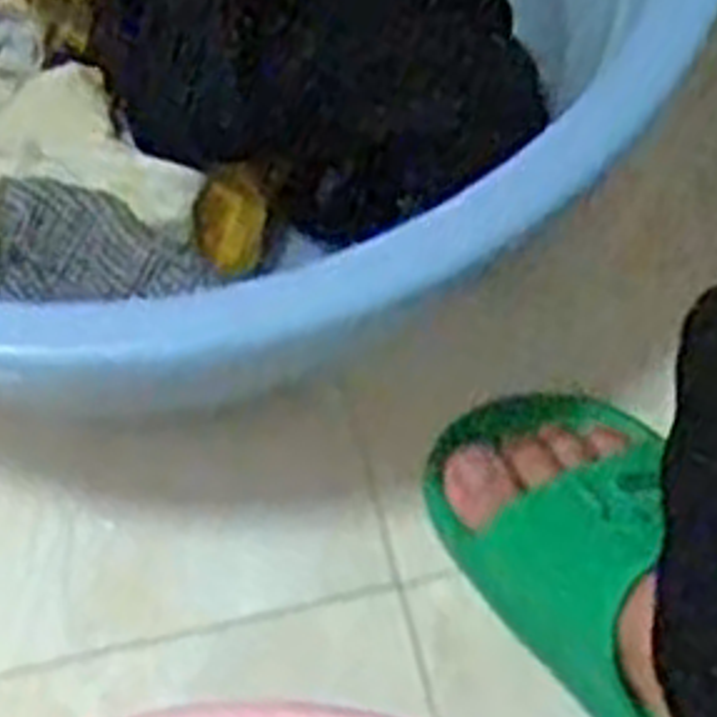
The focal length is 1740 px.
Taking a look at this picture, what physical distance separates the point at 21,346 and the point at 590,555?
25.7cm

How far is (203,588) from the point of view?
743 millimetres

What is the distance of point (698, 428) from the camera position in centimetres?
65.8

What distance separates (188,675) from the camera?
72.6 centimetres

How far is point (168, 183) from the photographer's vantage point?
713 millimetres

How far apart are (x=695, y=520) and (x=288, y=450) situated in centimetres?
18.9

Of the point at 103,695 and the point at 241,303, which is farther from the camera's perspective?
the point at 103,695

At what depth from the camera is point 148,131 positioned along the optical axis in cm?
76.5

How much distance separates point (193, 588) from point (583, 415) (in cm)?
18.2

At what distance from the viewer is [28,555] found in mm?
736

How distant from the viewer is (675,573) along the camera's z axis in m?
0.67

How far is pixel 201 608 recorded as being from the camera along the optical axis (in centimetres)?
73.9

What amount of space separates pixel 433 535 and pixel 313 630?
0.212 ft

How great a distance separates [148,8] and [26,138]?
10.6 centimetres

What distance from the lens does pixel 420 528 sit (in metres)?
0.75

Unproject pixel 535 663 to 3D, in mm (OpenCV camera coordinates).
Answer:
(72, 124, 721)

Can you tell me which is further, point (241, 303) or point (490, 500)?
point (490, 500)

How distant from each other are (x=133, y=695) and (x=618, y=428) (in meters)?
0.23

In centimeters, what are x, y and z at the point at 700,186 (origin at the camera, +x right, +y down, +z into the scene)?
(16.1, -8.1, 82.1)

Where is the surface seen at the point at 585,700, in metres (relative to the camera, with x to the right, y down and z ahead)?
(0.091, 0.137, 0.715)

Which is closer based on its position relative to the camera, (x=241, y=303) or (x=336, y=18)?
(x=241, y=303)
